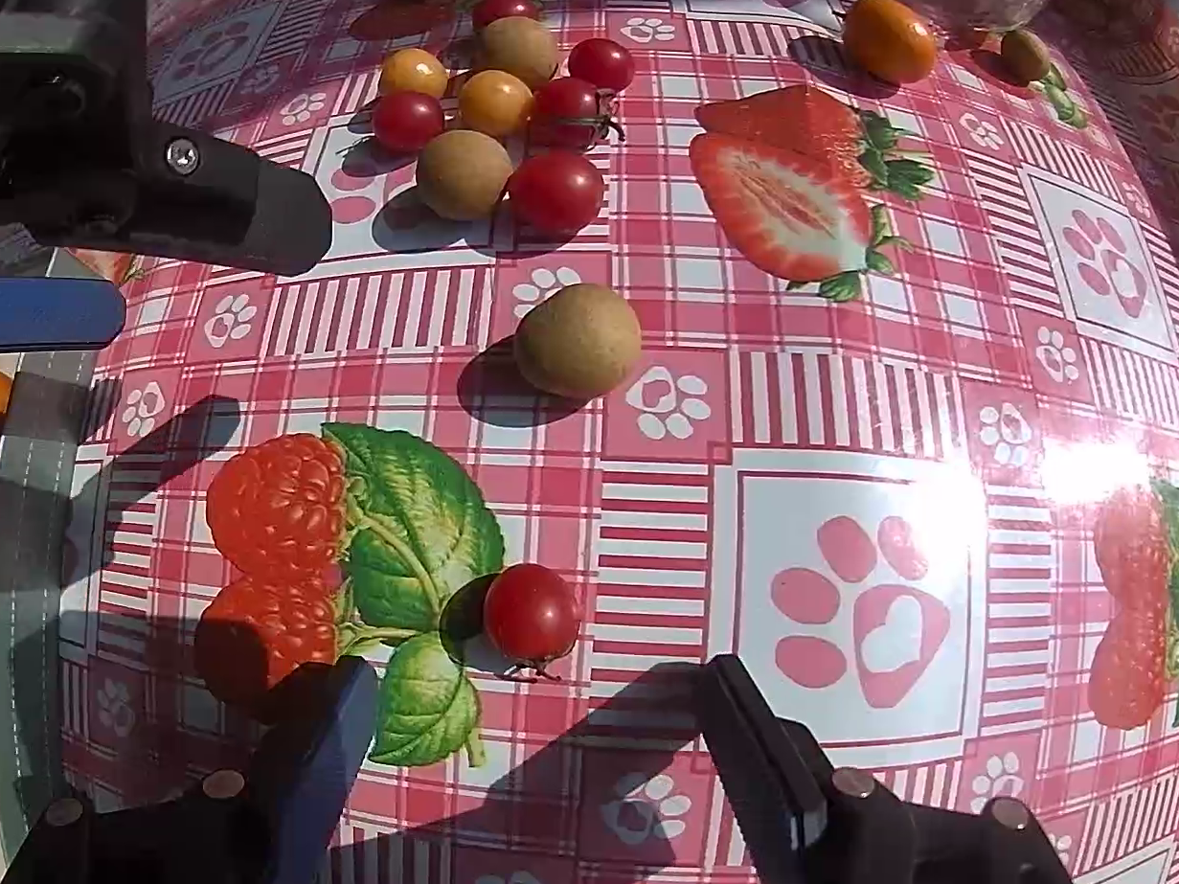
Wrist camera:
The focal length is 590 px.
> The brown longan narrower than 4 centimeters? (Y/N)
Y
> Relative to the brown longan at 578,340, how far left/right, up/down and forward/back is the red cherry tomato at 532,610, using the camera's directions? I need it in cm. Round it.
left: 1 centimeter; down: 6 centimeters; back: 0 centimeters
